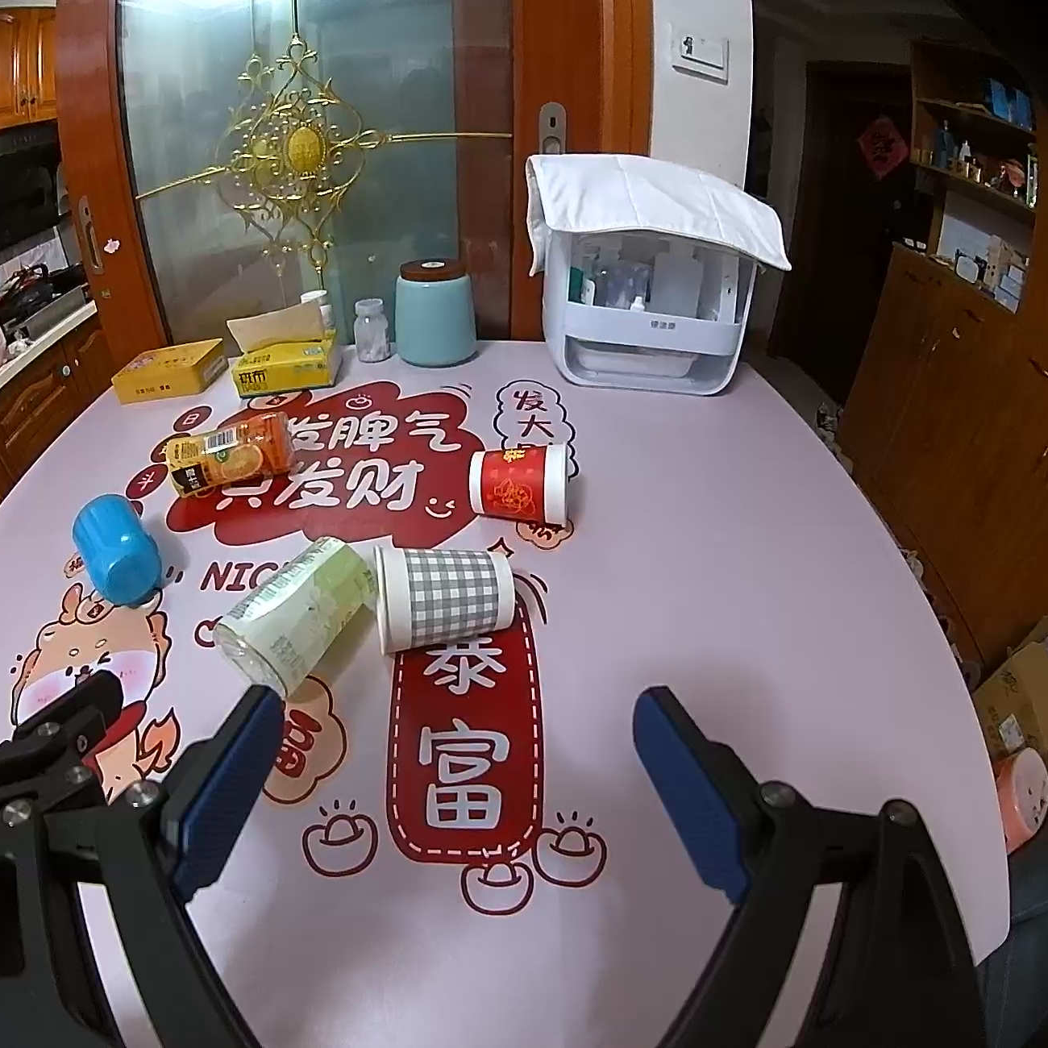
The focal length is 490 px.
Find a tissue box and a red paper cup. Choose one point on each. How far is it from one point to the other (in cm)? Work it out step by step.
Tissue box: at (180, 369), depth ≈ 60.2 cm
Red paper cup: at (517, 482), depth ≈ 37.9 cm
Offset in the image plane ≈ 49.9 cm
Depth offset = 60.2 − 37.9 = 22.3 cm
Total distance = √(offset in the image plane² + depth offset²) = √(49.9² + 22.3²) = 54.7 cm
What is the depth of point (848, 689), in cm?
28.8
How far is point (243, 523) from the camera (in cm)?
42.8
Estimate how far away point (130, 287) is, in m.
0.614
